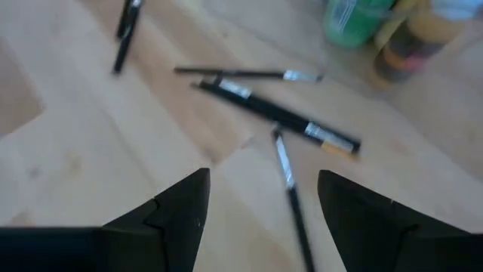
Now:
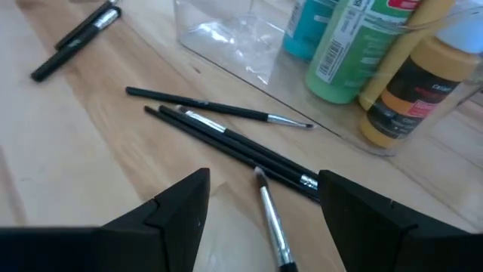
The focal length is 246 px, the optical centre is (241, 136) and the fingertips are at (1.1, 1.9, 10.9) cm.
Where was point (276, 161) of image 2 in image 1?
[289, 117]
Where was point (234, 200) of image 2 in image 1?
[258, 148]
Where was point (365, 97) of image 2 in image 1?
[380, 36]
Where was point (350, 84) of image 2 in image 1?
[362, 29]
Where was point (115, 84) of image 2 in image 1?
[166, 63]
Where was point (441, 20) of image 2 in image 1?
out of view
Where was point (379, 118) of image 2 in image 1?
[380, 67]
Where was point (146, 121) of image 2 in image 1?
[193, 95]
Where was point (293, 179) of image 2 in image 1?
[300, 128]
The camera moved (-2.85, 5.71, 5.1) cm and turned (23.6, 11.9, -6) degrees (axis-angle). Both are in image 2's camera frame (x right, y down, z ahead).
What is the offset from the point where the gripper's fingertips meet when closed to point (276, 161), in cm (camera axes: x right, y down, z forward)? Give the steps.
Same point in image 1: (289, 117)
Lens distortion: small
Corrected for the turn = (289, 117) rotated by (-23.6, -11.9, 6) degrees = (234, 224)
Shift in y = 224 − 161 = 63 px
Pixels from centre = 224 − 136 = 88 px
Depth = (focal length × move down − pixels from centre × move ahead) ÷ shift = (246 × 5.71 − 88 × 5.1) ÷ 63 = (1404.66 − 448.8) ÷ 63 = 955.86 ÷ 63 = 15.2 cm
Right of the camera = (x − centre x) × depth ÷ focal length = (276 − 241) × 15.2 ÷ 246 = 2.2 cm
Down from the camera = (y − centre y) × depth ÷ focal length = (161 − 136) × 15.2 ÷ 246 = 1.5 cm
Offset = (right, down, depth) − fingertips = (2.2, 1.5, 15.2) − (1.1, 1.9, 10.9) = (1.1, -0.4, 4.3) cm
Would closing now pinch that exact spot? no
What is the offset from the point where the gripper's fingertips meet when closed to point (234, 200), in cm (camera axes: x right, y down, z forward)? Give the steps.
Same point in image 1: (258, 148)
Lens distortion: small
Corrected for the turn = (258, 148) rotated by (-23.6, -11.9, 6) degrees = (198, 258)
Shift in y = 258 − 200 = 58 px
Pixels from centre = 258 − 136 = 122 px
Depth = (focal length × move down − pixels from centre × move ahead) ÷ shift = (246 × 5.71 − 122 × 5.1) ÷ 58 = (1404.66 − 622.2) ÷ 58 = 782.46 ÷ 58 = 13.5 cm
Right of the camera = (x − centre x) × depth ÷ focal length = (234 − 241) × 13.5 ÷ 246 = -0.4 cm
Down from the camera = (y − centre y) × depth ÷ focal length = (200 − 136) × 13.5 ÷ 246 = 3.5 cm
Offset = (right, down, depth) − fingertips = (-0.4, 3.5, 13.5) − (1.1, 1.9, 10.9) = (-1.5, 1.6, 2.6) cm
Would closing now pinch that exact spot? no
